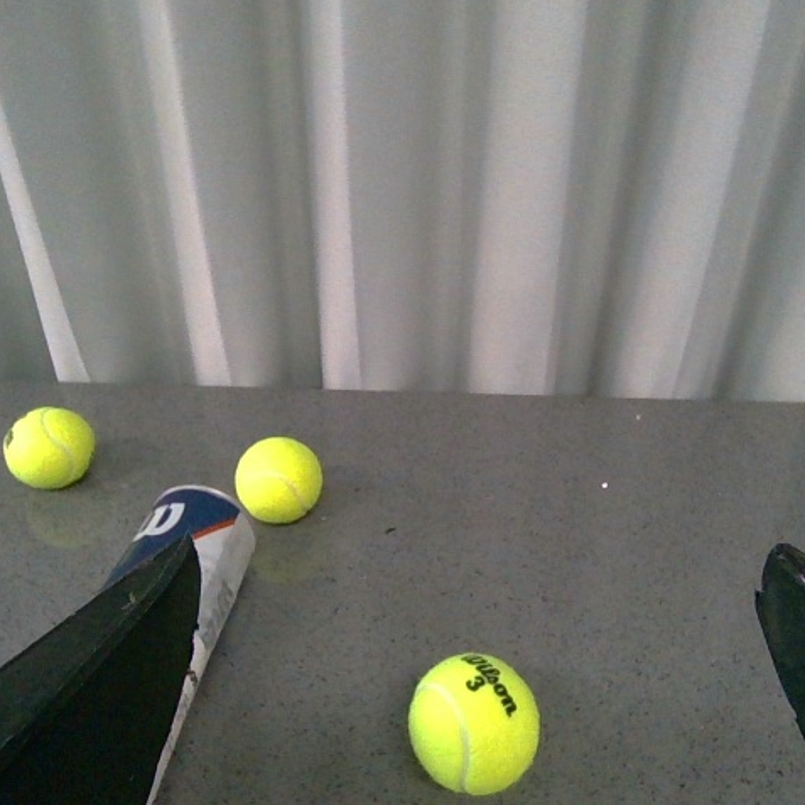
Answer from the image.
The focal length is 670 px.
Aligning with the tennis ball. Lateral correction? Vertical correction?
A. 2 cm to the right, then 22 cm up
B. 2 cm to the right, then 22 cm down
B.
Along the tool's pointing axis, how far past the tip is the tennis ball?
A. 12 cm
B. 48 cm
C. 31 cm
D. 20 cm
A.
